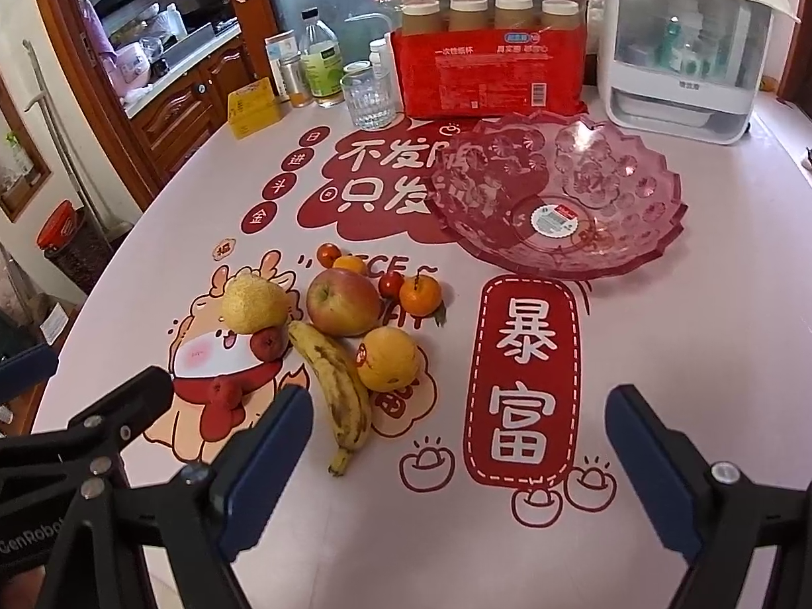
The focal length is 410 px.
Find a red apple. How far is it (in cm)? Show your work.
Position in the image: (341, 296)
Opposite edges: (343, 269), (343, 336)
Apparent span = 336 - 269 = 67 px
Actual span ≈ 6.0 cm
Depth = focal length × actual span / apparent span = 410 × 6.0 / 67 = 36.7 cm
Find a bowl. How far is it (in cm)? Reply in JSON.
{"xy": [550, 195], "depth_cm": 47.7}
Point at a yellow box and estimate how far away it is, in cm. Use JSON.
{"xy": [253, 106], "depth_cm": 65.8}
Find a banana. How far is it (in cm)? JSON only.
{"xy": [349, 404], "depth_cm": 30.2}
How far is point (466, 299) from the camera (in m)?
0.394
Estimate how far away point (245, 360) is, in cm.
36.7
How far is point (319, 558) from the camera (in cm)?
24.8
